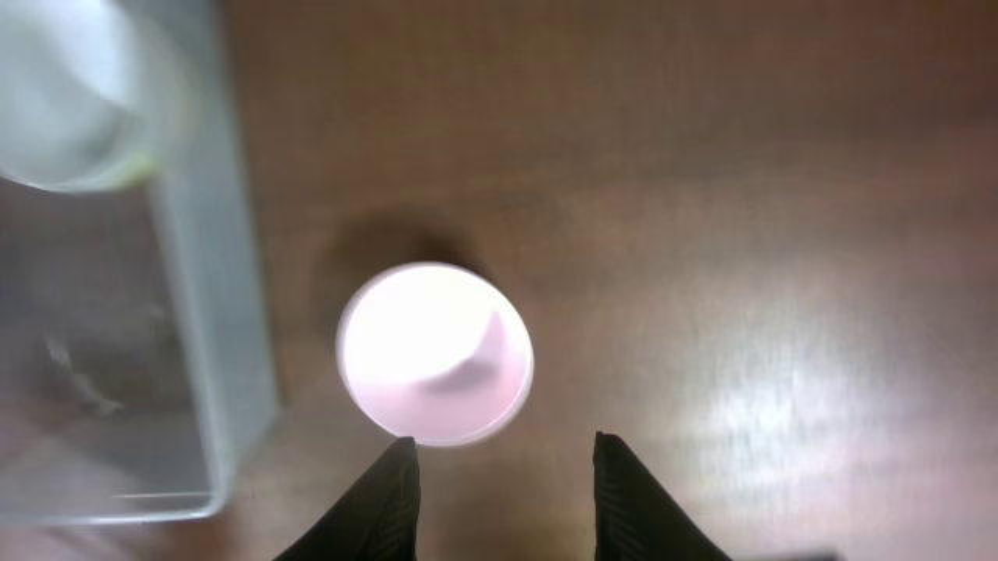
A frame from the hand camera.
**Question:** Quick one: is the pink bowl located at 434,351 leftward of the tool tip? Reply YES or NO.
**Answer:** YES

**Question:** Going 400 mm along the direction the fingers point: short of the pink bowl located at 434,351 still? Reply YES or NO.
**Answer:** NO

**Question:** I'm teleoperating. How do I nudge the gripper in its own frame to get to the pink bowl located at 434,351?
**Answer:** left by 45 mm, then down by 130 mm, then forward by 241 mm

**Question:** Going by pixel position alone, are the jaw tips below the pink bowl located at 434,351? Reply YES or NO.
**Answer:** YES

